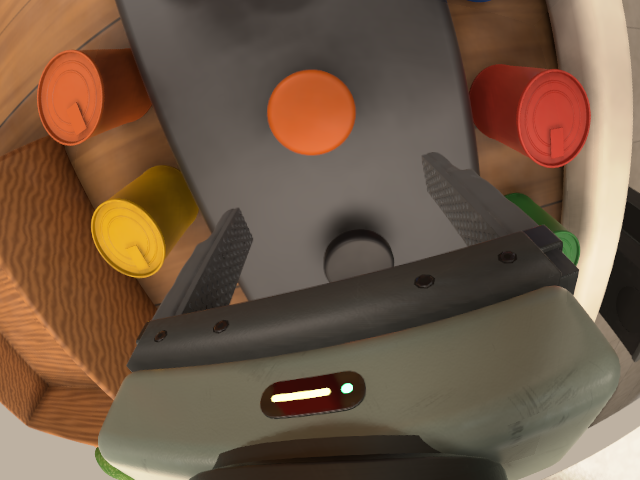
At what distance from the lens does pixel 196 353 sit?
6.9cm

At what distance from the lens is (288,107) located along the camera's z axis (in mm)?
196

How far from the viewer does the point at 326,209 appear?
10.63 inches

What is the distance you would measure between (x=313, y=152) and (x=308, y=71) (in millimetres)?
56

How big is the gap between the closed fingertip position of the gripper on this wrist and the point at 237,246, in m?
0.061

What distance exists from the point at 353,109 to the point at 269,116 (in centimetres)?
5.6

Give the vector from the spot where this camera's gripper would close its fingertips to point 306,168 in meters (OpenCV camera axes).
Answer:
(-0.019, -0.033, 0.068)

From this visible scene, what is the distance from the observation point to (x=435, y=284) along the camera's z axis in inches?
2.57

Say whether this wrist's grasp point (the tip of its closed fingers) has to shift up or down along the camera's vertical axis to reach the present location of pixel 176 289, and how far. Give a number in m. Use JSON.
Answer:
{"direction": "down", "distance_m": 0.045}

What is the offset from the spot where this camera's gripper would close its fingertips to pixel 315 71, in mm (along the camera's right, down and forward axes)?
(-11, -84, 1)

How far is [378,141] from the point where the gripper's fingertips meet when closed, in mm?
86

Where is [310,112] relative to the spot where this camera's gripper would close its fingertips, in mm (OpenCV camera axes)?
(-14, -60, 14)

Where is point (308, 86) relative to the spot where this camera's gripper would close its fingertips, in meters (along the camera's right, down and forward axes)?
(-0.015, -0.075, 0.005)

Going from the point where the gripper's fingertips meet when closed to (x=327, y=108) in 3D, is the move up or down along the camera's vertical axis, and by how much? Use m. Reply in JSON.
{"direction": "up", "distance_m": 0.062}

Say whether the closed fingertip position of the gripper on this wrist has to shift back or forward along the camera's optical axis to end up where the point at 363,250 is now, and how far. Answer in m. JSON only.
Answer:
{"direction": "forward", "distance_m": 0.068}

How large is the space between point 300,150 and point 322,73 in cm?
5.5

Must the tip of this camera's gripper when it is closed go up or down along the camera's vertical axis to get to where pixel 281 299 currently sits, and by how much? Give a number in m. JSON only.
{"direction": "down", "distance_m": 0.039}

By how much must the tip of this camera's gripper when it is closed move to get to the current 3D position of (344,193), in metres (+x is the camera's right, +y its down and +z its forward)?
(0.013, -0.014, 0.078)

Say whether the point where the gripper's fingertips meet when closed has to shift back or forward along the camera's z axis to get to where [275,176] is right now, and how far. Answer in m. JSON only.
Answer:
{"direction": "forward", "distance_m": 0.071}

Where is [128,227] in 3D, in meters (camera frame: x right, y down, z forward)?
(-0.161, -0.011, 0.234)
